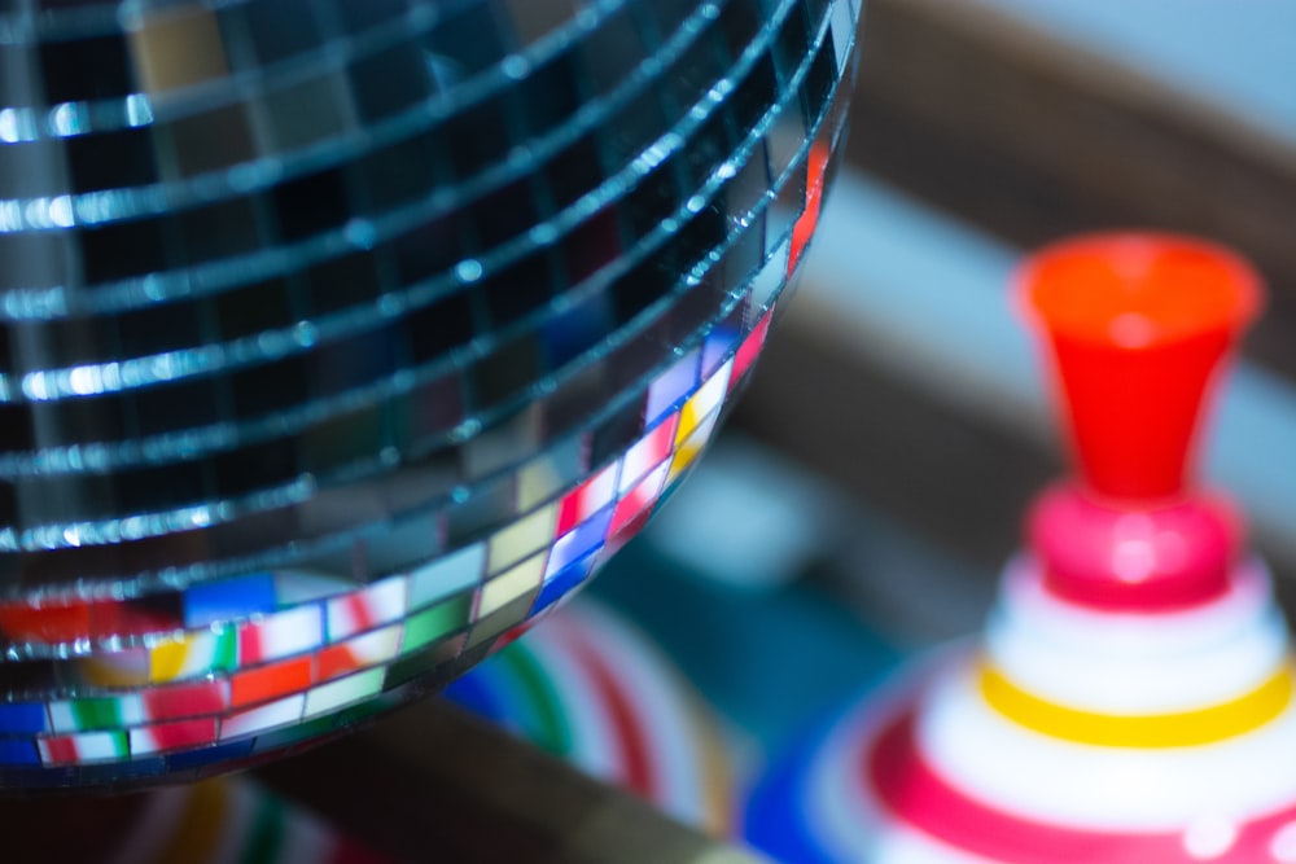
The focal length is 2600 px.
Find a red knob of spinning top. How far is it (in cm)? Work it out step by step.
Pixel: (1134, 415)
Edges: (1132, 609), (1139, 233)
Apparent size = √((1139 - 1132)² + (609 - 233)²) = 376 px
Actual size ≈ 6.0 cm
Depth = focal length × actual size / apparent size = 2600 × 6.0 / 376 = 41.5 cm
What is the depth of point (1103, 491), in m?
0.421
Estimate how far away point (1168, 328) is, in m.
0.400
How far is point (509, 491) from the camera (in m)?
0.291
